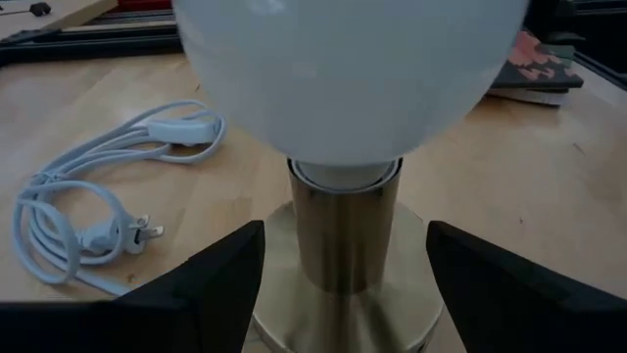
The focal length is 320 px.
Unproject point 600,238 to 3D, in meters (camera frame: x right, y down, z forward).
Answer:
(0.157, 0.033, 0.173)

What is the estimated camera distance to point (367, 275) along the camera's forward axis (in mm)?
128

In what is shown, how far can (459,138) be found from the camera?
0.25m

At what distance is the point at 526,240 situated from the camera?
17.5cm

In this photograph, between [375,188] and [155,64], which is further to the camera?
[155,64]

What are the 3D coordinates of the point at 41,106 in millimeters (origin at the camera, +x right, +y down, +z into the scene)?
(-293, -78, 336)

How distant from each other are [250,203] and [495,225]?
15.0cm

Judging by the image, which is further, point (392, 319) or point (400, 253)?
point (400, 253)

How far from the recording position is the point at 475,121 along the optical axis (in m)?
0.27

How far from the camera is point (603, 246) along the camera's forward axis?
0.17m

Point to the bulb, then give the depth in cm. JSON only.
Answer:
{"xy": [353, 78], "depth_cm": 5.7}

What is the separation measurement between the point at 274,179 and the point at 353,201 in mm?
134

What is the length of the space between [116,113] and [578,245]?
385 millimetres

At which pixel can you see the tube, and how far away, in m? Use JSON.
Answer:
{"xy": [343, 245], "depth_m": 0.111}

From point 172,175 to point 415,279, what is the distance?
0.18 metres

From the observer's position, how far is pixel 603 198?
0.642ft

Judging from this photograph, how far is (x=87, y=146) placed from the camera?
249 millimetres

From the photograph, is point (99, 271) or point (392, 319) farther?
point (99, 271)

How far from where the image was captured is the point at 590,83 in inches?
12.17
